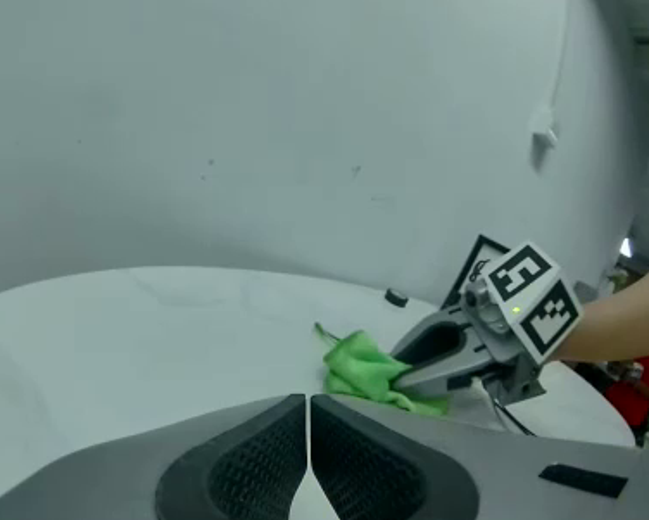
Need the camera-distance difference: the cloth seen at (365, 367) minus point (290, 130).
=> -170 mm
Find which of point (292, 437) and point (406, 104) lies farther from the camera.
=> point (406, 104)
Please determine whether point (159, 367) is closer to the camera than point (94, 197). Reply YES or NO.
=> YES
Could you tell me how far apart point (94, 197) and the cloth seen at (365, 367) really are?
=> 452 mm
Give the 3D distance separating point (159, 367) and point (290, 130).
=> 382 mm
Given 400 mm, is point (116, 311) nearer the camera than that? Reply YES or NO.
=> YES
